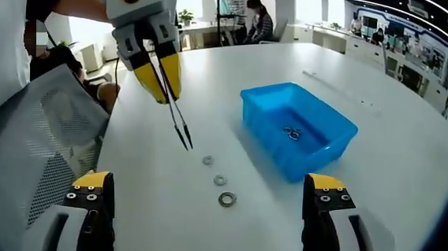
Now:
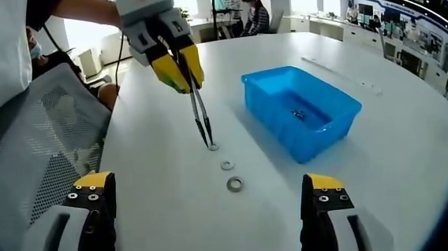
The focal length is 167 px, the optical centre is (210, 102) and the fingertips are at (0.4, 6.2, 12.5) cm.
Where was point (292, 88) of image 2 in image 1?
[290, 104]
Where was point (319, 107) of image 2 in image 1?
[315, 126]
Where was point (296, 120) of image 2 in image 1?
[291, 141]
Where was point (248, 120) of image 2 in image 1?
[244, 136]
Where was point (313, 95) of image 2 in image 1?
[311, 113]
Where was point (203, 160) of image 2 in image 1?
[196, 173]
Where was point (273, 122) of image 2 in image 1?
[268, 139]
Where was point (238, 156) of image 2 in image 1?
[231, 172]
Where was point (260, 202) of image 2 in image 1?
[252, 217]
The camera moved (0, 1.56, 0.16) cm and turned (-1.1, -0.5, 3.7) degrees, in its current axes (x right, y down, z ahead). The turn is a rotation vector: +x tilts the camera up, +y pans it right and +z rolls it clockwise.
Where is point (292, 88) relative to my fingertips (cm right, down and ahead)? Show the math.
Match in image 1: (290, 104)
Lens distortion: small
Corrected for the turn = (290, 104) rotated by (1.1, 0.5, -3.7) degrees = (292, 96)
Parallax in y = 96 - 88 = 8 px, too small to triangulate
Depth ≈ 30.3 cm
Right of the camera ≈ 16.3 cm
Down from the camera ≈ -2.7 cm
Offset = (right, down, depth) - fingertips = (16.3, -2.7, 30.3) - (0.4, 6.2, 12.5) = (15.9, -8.9, 17.8) cm
Between the fingers? no
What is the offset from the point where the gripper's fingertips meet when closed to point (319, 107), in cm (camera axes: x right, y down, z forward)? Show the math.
Match in image 1: (315, 126)
Lens distortion: too large to triangulate
Depth ≈ 24.2 cm
Right of the camera ≈ 18.6 cm
Down from the camera ≈ 0.9 cm
Offset = (right, down, depth) - fingertips = (18.6, 0.9, 24.2) - (0.4, 6.2, 12.5) = (18.2, -5.3, 11.7) cm
Between the fingers? no
